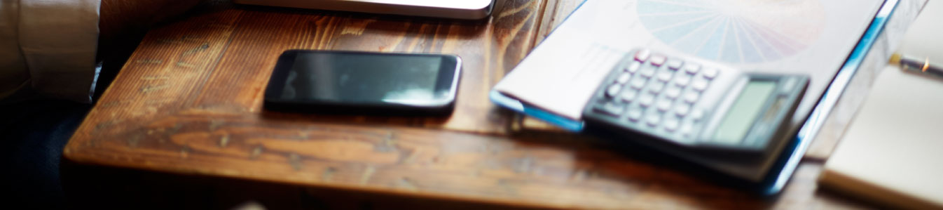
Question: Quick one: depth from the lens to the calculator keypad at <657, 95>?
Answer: 51.4 cm.

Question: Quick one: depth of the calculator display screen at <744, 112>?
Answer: 48.5 cm.

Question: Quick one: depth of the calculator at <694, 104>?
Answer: 49.9 cm.

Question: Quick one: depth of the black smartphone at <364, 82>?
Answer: 55.8 cm.

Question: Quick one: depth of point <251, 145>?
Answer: 52.4 cm.

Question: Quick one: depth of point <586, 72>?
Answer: 56.5 cm.

